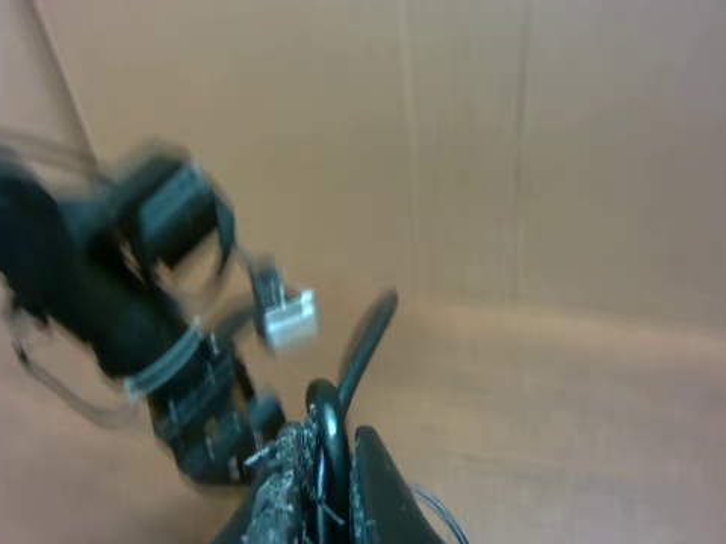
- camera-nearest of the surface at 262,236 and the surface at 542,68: The surface at 542,68
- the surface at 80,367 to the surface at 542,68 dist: 29.5 inches
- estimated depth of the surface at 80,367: 28.7 inches
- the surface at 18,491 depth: 21.4 inches
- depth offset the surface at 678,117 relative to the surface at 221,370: 7.8 inches
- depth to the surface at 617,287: 24.6 inches
